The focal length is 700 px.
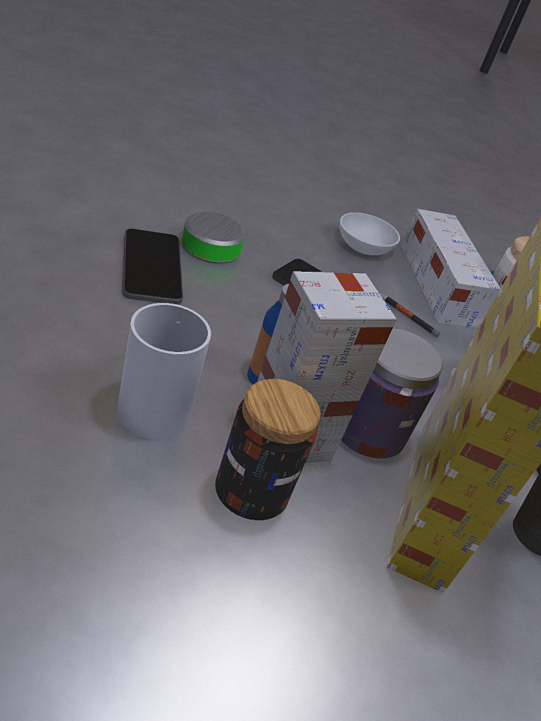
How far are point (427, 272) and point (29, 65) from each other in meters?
0.857

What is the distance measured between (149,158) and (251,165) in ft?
0.608

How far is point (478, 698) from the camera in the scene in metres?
0.567

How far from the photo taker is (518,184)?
1492 mm

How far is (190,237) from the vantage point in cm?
94.4

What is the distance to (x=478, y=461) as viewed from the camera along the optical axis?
1.772 ft

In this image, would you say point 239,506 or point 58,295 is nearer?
point 239,506

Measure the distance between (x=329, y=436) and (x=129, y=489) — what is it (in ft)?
0.663

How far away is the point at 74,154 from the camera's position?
1093 mm

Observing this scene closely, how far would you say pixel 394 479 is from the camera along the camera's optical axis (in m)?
0.730

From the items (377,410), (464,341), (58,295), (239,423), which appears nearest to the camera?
(239,423)

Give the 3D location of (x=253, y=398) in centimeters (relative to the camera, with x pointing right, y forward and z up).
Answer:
(-1.5, 59.0, -3.2)

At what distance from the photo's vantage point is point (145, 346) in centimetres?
61.9

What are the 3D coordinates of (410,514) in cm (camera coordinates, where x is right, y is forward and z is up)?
(12.8, 63.5, -14.0)

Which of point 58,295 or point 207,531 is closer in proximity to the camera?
point 207,531

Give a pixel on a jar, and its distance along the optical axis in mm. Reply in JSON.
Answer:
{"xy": [267, 448], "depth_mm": 578}

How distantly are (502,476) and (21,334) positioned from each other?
51.2 cm

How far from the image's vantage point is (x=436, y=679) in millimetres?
570
